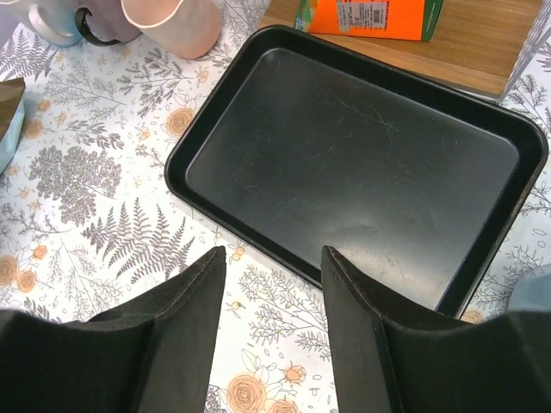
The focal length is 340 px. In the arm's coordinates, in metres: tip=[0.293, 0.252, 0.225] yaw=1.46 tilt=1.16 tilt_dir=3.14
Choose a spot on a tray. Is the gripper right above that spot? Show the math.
Tray: at (318, 145)
Spot straight below the gripper: (323, 283)
Offset right in the picture ≈ 0.000 m
Offset up in the picture ≈ 0.151 m
Picture right, in the arm's axes = (cos(yaw), sin(yaw)) = (cos(1.46), sin(1.46)) = (0.111, 0.994)
Picture up, in the arm's axes = (-sin(yaw), cos(yaw)) = (-0.994, 0.111)
Move = offset right × picture right + offset up × picture up = 0.000 × (0.111, 0.994) + 0.151 × (-0.994, 0.111) = (-0.150, 0.017) m
Target = tip + move = (0.293, 0.252) + (-0.150, 0.017) = (0.143, 0.269) m
Distance to move = √((-0.150)² + 0.017²) = 0.151 m
Lined up (within 0.02 m)? 0.151 ≥ 0.02, so no
